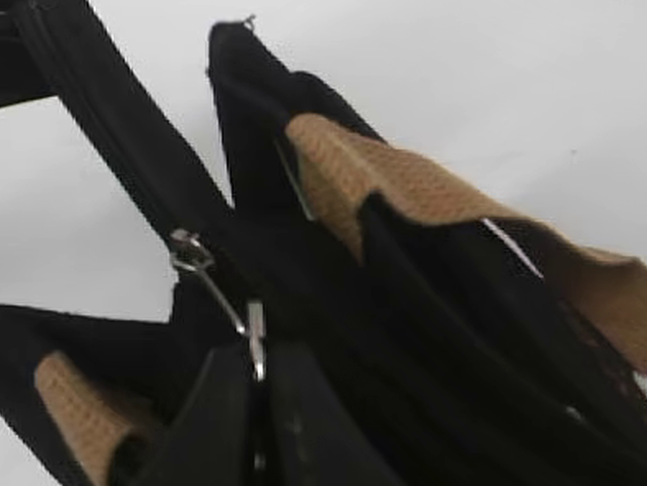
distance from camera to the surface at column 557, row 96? 0.357 m
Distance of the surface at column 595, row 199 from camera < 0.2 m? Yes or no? No
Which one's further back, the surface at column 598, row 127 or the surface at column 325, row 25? The surface at column 325, row 25
